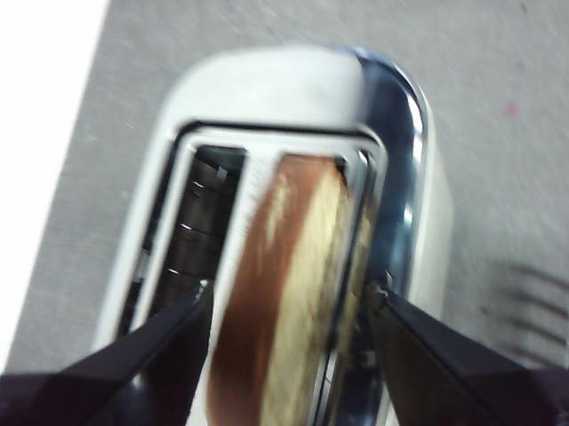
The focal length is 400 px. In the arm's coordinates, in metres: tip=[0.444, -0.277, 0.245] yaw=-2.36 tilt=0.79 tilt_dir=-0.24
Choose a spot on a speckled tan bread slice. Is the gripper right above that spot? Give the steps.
Speckled tan bread slice: pixel (284, 294)
Where the gripper would land: (339, 303)
Gap right in the image: about -0.021 m
Gap up in the image: about 0.005 m
Image right, in the arm's axes = (cos(yaw), sin(yaw)) = (cos(-2.36), sin(-2.36)) = (-0.710, -0.704)
Image up, in the arm's axes = (-sin(yaw), cos(yaw)) = (0.704, -0.710)
Move = gap right * image right + gap up * image up = -0.021 * (-0.710, -0.704) + 0.005 * (0.704, -0.710) = (0.018, 0.011) m
Target = tip + move = (0.444, -0.277) + (0.018, 0.011) = (0.462, -0.266) m
Distance to move = sqrt(0.018^2 + 0.011^2) = 0.021 m
Lined up (within 0.02 m)? 0.021 >= 0.02, so no
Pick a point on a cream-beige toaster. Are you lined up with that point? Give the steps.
Cream-beige toaster: pixel (268, 89)
Where the gripper would land: (339, 303)
Gap right in the image: about -0.032 m
Gap up in the image: about 0.110 m
Image right, in the arm's axes = (cos(yaw), sin(yaw)) = (cos(-2.36), sin(-2.36)) = (-0.710, -0.704)
Image up, in the arm's axes = (-sin(yaw), cos(yaw)) = (0.704, -0.710)
Move = gap right * image right + gap up * image up = -0.032 * (-0.710, -0.704) + 0.110 * (0.704, -0.710) = (0.100, -0.056) m
Target = tip + move = (0.444, -0.277) + (0.100, -0.056) = (0.544, -0.333) m
Distance to move = sqrt(0.100^2 + (-0.056)^2) = 0.115 m
Lined up (within 0.02 m)? 0.115 >= 0.02, so no
